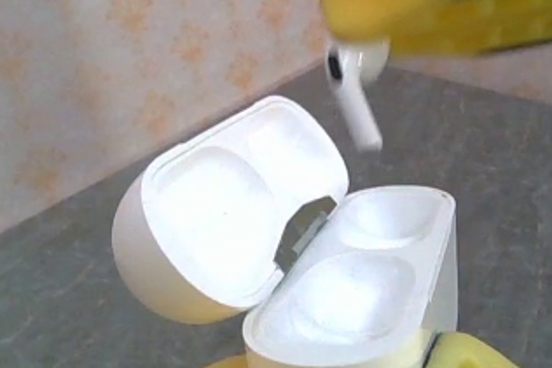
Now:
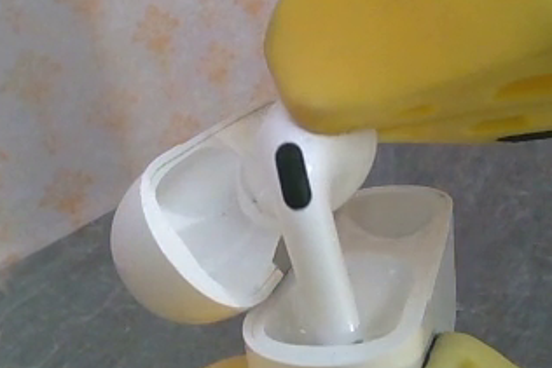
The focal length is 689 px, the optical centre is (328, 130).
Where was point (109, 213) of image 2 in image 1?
[83, 192]
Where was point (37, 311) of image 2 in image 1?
[11, 285]
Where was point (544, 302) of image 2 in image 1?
[509, 272]
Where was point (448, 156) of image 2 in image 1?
[419, 133]
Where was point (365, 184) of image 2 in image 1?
hidden
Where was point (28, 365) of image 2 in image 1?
[2, 337]
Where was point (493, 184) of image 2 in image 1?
[463, 160]
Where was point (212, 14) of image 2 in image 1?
out of view
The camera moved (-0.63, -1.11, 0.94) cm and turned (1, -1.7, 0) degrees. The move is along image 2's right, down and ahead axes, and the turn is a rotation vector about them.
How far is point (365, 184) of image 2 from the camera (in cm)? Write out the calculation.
Match in image 1: hidden, so can't triangulate
Depth ≈ 71.6 cm
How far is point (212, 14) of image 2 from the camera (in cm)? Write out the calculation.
Match in image 1: out of view, so can't triangulate
Depth ≈ 78.2 cm
